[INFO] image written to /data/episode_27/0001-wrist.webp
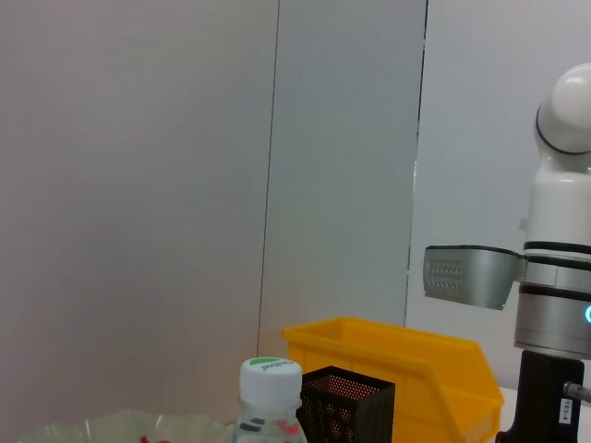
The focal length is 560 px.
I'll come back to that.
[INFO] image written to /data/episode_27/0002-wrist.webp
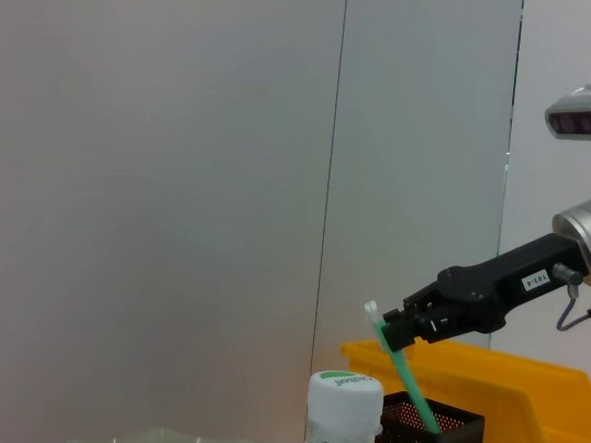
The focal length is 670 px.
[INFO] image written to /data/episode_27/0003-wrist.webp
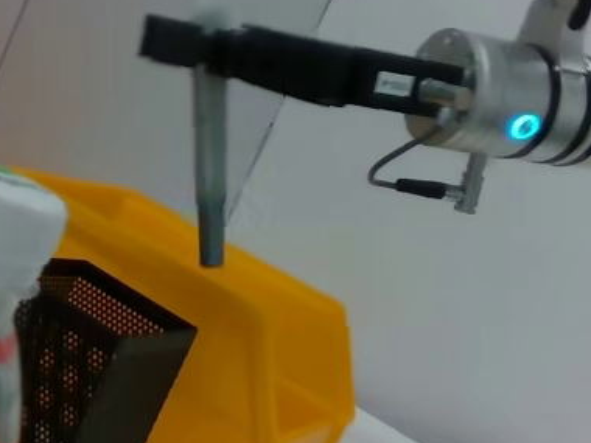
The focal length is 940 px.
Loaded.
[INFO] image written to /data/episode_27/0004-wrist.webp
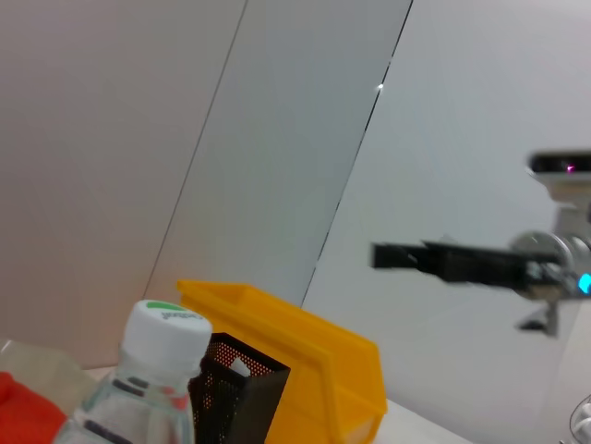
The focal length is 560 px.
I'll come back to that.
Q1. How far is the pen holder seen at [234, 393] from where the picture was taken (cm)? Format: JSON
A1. {"estimate_cm": 39.7}

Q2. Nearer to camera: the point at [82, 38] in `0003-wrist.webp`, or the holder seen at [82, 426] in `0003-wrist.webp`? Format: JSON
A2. {"estimate": "holder seen at [82, 426] in `0003-wrist.webp`"}

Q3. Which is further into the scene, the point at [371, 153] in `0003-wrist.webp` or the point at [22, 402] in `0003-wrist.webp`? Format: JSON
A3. {"estimate": "point at [371, 153] in `0003-wrist.webp`"}

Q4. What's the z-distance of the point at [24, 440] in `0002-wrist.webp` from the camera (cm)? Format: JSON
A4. {"estimate_cm": 48.1}

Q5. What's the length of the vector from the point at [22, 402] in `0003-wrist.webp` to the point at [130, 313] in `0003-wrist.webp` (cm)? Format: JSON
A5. {"estimate_cm": 7.7}

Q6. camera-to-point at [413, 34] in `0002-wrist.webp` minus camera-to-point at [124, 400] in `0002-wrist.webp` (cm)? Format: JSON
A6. {"estimate_cm": 25.2}

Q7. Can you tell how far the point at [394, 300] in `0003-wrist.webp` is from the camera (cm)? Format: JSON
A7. {"estimate_cm": 91.5}

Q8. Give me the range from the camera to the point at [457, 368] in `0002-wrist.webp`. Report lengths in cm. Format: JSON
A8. {"estimate_cm": 71.3}

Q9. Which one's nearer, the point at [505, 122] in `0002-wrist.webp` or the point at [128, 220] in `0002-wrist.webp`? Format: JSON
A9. {"estimate": "point at [128, 220] in `0002-wrist.webp`"}

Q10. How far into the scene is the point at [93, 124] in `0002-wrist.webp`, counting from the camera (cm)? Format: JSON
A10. {"estimate_cm": 49.4}

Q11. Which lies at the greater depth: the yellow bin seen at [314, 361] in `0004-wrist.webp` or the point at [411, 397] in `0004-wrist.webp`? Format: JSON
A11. {"estimate": "point at [411, 397] in `0004-wrist.webp`"}

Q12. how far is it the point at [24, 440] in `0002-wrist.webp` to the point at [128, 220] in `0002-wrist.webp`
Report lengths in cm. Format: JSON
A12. {"estimate_cm": 17.5}

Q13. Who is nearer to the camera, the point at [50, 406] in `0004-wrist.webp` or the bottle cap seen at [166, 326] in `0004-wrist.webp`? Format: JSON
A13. {"estimate": "bottle cap seen at [166, 326] in `0004-wrist.webp`"}

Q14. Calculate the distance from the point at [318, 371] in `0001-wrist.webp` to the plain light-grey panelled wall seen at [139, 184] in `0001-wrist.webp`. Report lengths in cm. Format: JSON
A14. {"estimate_cm": 25.1}

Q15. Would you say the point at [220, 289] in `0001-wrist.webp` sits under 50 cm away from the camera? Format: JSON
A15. {"estimate": false}

